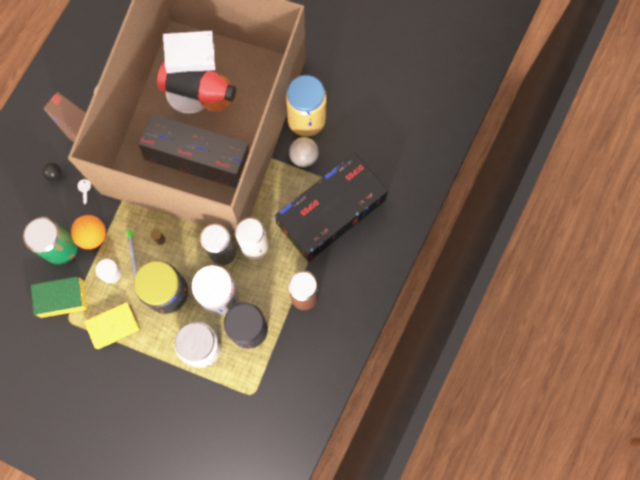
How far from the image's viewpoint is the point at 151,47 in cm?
163.4

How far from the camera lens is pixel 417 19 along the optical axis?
1.707 metres

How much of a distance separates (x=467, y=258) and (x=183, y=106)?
25.71 inches

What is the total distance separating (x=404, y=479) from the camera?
235.4 cm

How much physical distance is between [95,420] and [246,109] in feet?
2.218

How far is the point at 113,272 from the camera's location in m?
1.540

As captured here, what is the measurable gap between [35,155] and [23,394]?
474mm

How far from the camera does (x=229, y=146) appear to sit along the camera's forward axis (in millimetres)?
1563

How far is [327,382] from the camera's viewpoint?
1.538 m

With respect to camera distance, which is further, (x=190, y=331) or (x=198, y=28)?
(x=198, y=28)

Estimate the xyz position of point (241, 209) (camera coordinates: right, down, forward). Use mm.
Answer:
(-143, -55, 1475)

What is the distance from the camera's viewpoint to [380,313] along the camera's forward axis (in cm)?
156.8

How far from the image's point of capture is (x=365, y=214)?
158.5cm

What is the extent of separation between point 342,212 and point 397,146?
209mm

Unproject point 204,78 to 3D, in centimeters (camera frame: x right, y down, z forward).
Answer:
(-21.5, -30.1, 151.2)

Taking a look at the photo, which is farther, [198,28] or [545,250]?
[545,250]

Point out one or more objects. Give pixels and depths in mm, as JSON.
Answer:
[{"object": "jar", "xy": [161, 287], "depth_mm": 1459}, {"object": "can", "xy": [49, 240], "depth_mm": 1472}]

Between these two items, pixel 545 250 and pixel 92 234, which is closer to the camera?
pixel 92 234
